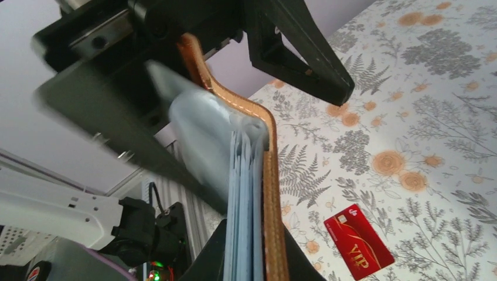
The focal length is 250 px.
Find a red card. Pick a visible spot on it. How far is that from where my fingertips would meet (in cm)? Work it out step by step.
Where the fingertips would meet: at (254, 232), depth ≈ 9.5 cm
Red card: at (366, 254), depth ≈ 31.4 cm
Ahead = object depth − fingertip depth = 31.4 − 9.5 = 21.9 cm
Right of the fingertips ≈ 14.5 cm
Down from the fingertips ≈ 10.7 cm
Straight-line distance = √(ahead² + right² + down²) = √(21.9² + 14.5² + 10.7²) = 28.4 cm
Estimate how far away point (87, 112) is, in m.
0.09
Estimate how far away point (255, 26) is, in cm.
13.9
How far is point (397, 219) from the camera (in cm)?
31.8
